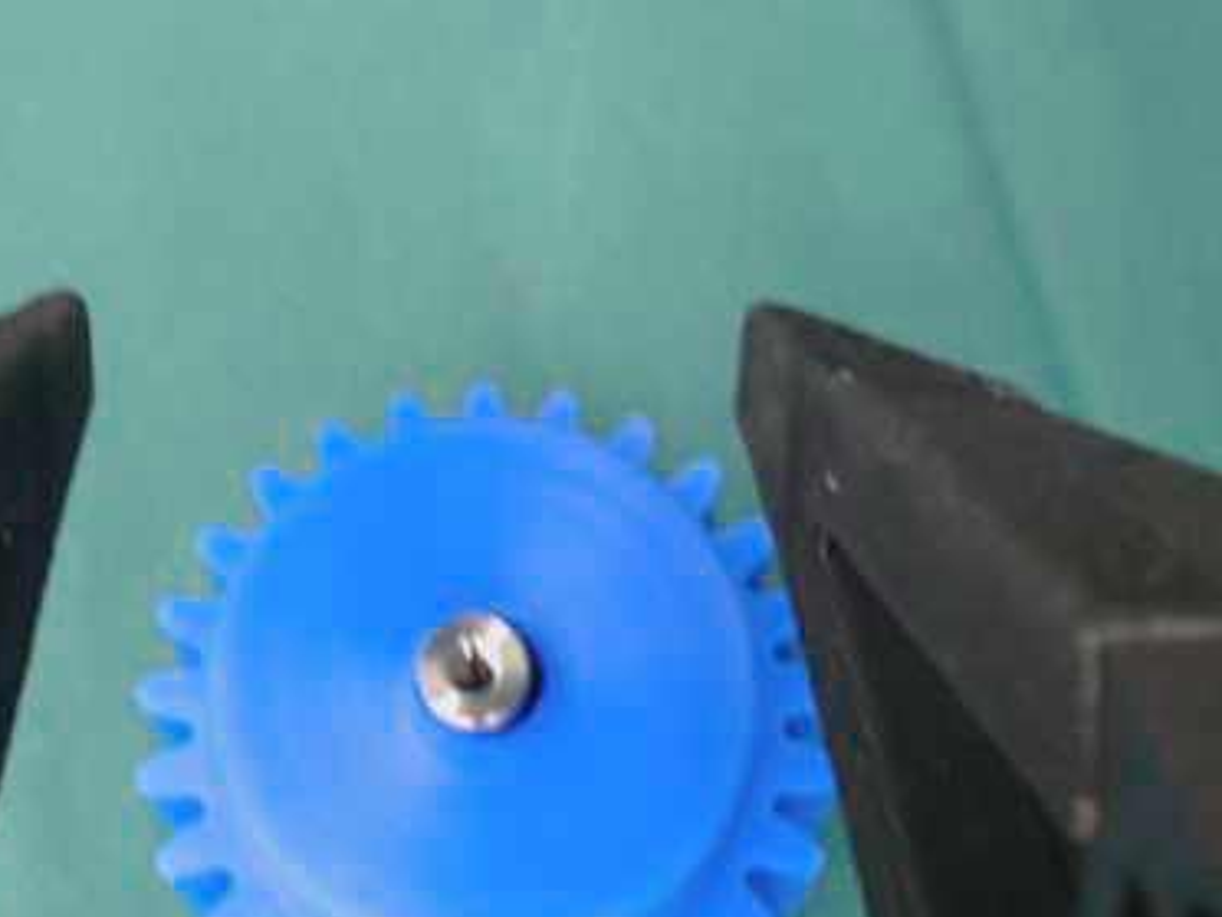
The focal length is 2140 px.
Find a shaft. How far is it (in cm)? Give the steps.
Pixel: (477, 672)
Endpoints: (418, 673), (537, 673)
Apparent size = 537 − 418 = 119 px
Physical size ≈ 1.2 cm
Distance from the camera = focal length × physical size ÷ apparent size = 2140 × 1.2 ÷ 119 = 21.6 cm
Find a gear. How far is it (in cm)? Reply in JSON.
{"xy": [369, 770], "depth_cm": 22.2}
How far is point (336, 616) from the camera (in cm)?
23.0
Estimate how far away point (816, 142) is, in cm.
30.2
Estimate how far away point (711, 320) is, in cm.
29.1
